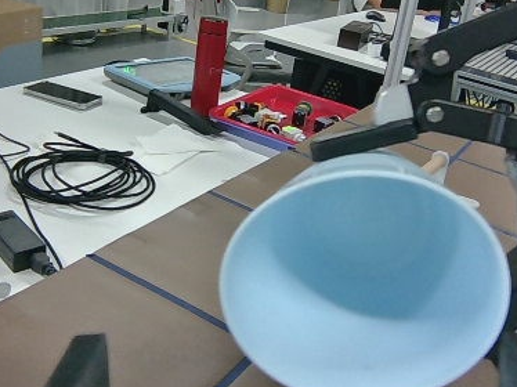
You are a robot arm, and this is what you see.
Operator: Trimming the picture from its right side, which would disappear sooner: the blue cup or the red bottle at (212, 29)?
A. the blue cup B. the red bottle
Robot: A
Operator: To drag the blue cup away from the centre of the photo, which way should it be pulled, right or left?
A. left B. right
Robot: B
